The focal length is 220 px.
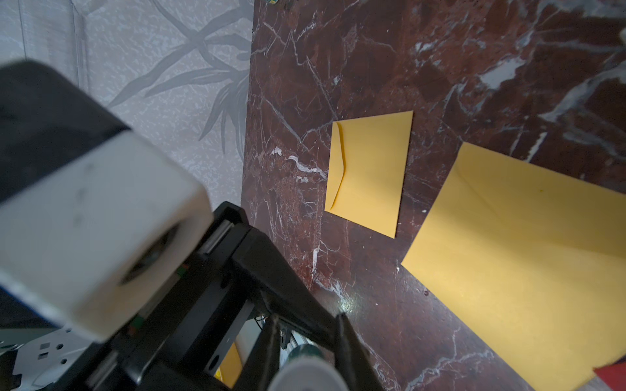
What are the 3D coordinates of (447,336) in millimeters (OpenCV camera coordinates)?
(112, 103, 173)

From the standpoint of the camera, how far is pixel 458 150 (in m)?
0.17

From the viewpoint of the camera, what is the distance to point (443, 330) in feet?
0.57

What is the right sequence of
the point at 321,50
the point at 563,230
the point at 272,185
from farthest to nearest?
1. the point at 272,185
2. the point at 321,50
3. the point at 563,230

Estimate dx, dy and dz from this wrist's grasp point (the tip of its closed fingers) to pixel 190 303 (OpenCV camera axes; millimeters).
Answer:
(-51, -7, 2)

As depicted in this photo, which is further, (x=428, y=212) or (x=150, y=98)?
(x=150, y=98)

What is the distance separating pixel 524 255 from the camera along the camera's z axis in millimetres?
134

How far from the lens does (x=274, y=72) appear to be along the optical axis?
0.44 m

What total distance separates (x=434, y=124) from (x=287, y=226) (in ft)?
0.93

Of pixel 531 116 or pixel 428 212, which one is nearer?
pixel 531 116

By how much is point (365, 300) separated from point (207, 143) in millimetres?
562

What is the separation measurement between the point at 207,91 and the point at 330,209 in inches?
19.42

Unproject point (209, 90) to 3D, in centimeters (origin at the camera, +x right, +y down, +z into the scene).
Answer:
(-25.2, -26.2, 58.1)

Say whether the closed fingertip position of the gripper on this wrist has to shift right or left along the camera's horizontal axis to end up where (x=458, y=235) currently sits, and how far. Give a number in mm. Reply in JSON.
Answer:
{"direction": "right", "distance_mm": 113}

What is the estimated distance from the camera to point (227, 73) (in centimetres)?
58.9

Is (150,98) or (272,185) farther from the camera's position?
(150,98)

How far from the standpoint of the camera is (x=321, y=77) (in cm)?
30.7

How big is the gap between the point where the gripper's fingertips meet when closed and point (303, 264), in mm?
265

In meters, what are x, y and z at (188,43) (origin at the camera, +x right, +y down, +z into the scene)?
(-0.282, -0.345, 0.531)

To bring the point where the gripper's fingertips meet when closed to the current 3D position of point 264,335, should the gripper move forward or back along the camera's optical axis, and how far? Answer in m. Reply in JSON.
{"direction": "back", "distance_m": 0.018}

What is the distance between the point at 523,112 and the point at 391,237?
127mm

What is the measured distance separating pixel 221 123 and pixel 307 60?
372 millimetres

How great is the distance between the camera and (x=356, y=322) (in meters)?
0.26

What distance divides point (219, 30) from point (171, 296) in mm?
645

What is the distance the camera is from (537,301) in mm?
129

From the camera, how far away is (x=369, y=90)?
235 millimetres

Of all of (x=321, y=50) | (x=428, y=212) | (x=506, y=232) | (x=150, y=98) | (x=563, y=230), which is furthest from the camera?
(x=150, y=98)
